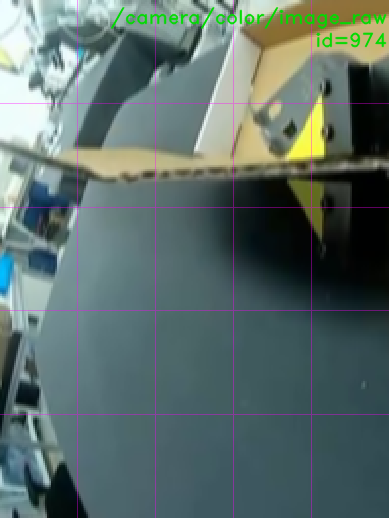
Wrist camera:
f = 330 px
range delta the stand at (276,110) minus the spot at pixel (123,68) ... -85.6 centimetres
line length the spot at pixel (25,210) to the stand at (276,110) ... 427.1 centimetres
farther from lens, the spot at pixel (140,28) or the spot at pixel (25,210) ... the spot at pixel (25,210)
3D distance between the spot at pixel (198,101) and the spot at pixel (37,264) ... 386.0 centimetres
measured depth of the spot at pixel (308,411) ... 18.2 centimetres
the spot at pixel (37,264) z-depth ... 370.8 centimetres
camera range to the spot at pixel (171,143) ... 42.0 centimetres
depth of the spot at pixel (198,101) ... 38.9 centimetres
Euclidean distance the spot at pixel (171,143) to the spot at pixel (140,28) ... 180.3 centimetres
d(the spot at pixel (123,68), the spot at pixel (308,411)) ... 129.9 centimetres
